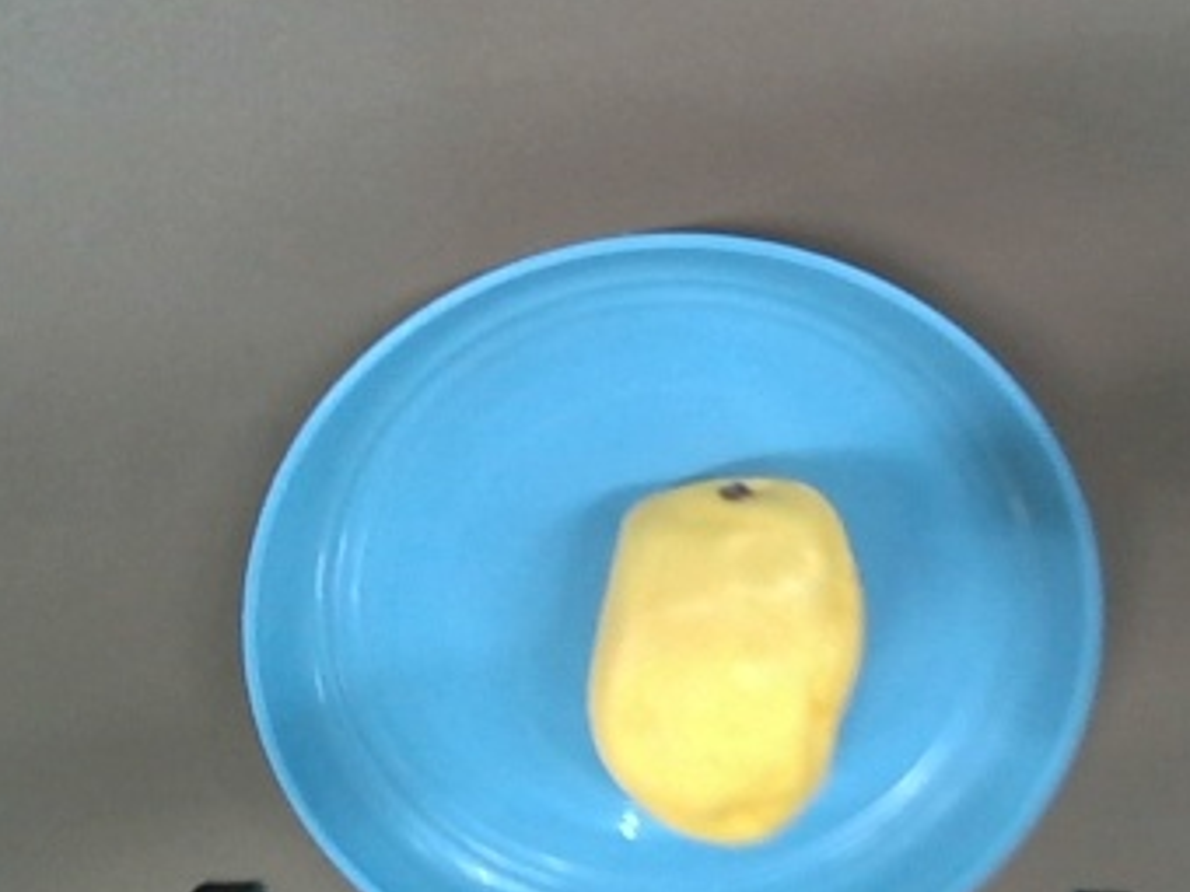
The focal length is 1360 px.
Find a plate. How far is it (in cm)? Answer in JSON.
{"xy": [397, 599], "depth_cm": 32.3}
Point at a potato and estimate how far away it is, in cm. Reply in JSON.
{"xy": [733, 659], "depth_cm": 28.9}
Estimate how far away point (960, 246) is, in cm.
31.3
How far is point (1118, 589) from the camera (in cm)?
34.1
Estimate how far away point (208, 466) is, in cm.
31.8
